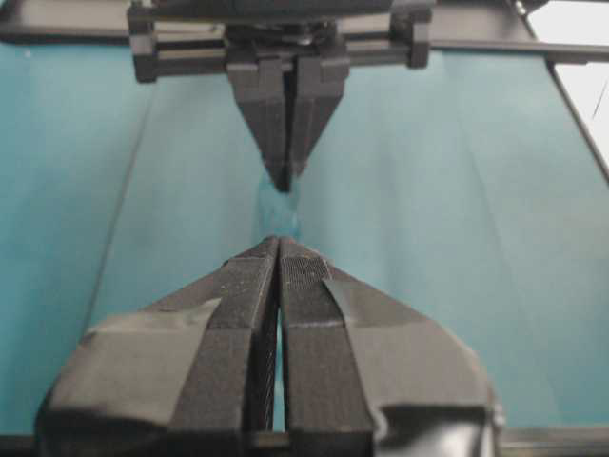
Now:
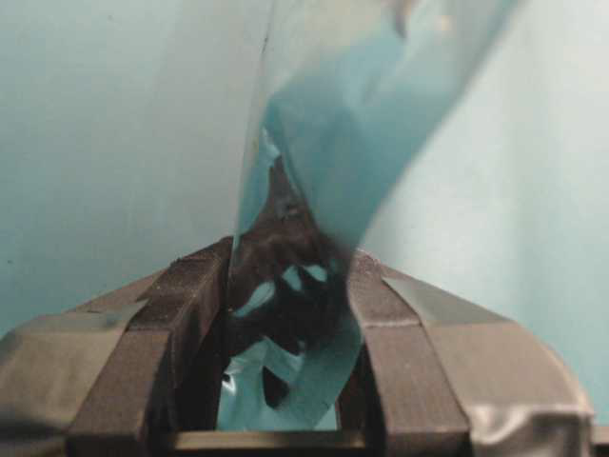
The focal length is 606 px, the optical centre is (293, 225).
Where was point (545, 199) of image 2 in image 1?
[399, 266]
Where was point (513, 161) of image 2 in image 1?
[384, 252]
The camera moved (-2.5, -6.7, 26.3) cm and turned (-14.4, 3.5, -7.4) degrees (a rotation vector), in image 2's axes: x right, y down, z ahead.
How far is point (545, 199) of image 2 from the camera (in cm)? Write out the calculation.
Match in image 1: (399, 266)
Lens distortion: small
Without the rotation = (399, 266) rotated by (14.4, -3.5, 7.4) degrees = (366, 124)
Shift in x = 366 - 545 = -179 px
Pixels from centre = 366 - 293 = 73 px
Depth = (focal length * move right - pixels from centre * move ahead) / shift = (606 * (-2.5) - 73 * 26.3) / (-179) = (-1515 - 1919.9) / (-179) = -3434.9 / (-179) = 19.2 cm
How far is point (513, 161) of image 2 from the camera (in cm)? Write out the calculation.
Match in image 1: (384, 252)
Lens distortion: small
Without the rotation = (384, 252) rotated by (14.4, -3.5, 7.4) degrees = (353, 108)
Shift in x = 353 - 513 = -160 px
Pixels from centre = 353 - 293 = 60 px
Depth = (focal length * move right - pixels from centre * move ahead) / shift = (606 * (-2.5) - 60 * 26.3) / (-160) = (-1515 - 1578) / (-160) = -3093 / (-160) = 19.3 cm
